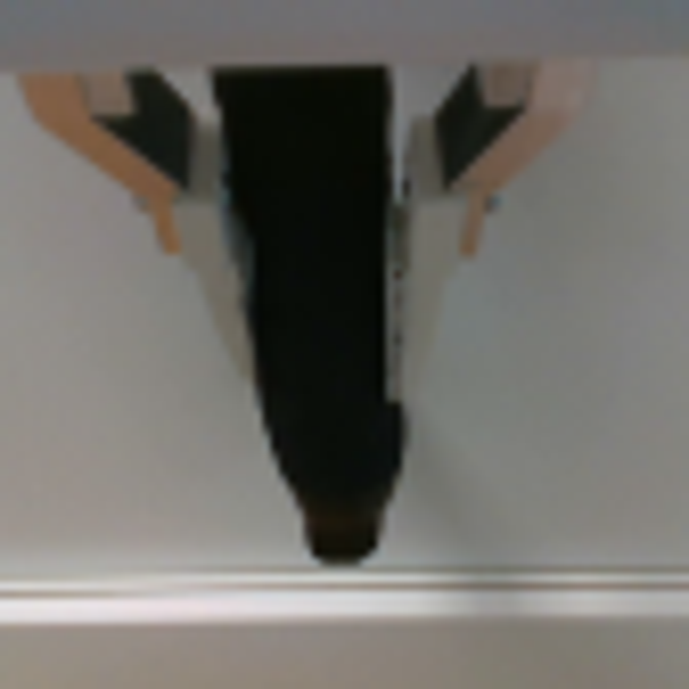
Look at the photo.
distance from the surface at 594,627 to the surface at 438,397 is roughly 7.0 inches
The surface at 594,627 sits 18.8 inches from the camera.
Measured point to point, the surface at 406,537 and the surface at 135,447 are 5.8 inches apart.
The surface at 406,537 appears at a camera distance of 17.9 inches.
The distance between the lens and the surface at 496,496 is 17.3 inches.
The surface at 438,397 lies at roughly 15.8 inches from the camera.
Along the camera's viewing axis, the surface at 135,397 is 15.4 inches out.
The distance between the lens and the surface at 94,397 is 15.4 inches.
